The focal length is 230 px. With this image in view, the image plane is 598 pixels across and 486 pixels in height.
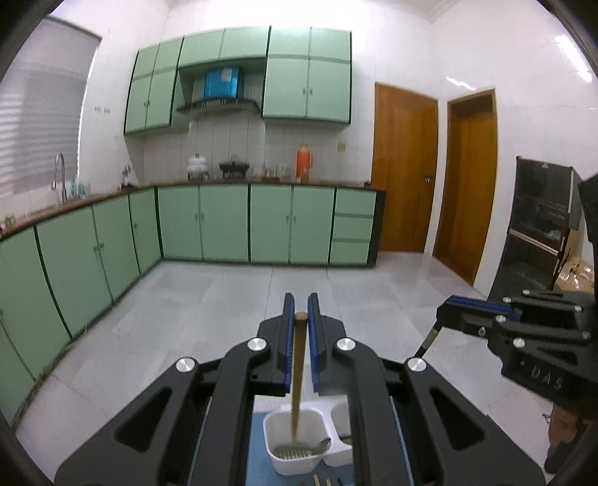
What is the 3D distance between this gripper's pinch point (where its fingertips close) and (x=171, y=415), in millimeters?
96

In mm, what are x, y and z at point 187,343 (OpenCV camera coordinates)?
(-615, 538, 1061)

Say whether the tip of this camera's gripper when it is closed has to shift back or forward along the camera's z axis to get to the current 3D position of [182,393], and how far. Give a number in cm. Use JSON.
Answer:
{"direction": "back", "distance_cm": 8.1}

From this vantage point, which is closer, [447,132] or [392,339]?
[392,339]

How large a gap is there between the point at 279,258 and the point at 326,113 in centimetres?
135.7

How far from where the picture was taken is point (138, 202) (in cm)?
154.4

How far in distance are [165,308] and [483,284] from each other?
266.3 centimetres

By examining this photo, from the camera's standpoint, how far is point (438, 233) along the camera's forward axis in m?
2.46

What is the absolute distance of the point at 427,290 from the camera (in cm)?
174.6

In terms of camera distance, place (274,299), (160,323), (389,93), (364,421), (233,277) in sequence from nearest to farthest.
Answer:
1. (364,421)
2. (160,323)
3. (274,299)
4. (233,277)
5. (389,93)

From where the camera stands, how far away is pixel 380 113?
6.987 feet

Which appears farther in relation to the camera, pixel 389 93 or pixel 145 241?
pixel 389 93

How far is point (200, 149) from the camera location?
7.171 feet

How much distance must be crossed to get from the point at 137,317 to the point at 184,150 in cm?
184.6

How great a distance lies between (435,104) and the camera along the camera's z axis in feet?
6.78

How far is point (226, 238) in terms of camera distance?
199.3 cm

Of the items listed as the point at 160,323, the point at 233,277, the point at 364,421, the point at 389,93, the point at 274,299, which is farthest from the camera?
the point at 389,93

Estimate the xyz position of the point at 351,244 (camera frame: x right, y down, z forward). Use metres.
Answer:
(0.459, -0.007, 2.042)

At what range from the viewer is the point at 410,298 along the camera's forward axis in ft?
5.34

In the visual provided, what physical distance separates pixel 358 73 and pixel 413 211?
1754 millimetres

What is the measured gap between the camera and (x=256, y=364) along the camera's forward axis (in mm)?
73

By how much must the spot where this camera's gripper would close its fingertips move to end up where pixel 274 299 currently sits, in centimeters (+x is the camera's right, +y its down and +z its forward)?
(-17.9, 34.8, 145.8)

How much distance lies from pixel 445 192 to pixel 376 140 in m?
1.04

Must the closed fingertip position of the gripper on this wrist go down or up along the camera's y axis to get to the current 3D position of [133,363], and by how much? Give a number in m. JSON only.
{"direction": "down", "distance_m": 0.572}

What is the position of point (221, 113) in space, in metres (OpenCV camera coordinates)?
(-0.795, -1.328, 1.946)

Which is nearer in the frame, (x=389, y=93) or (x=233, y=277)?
(x=233, y=277)

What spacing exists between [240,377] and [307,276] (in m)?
1.90
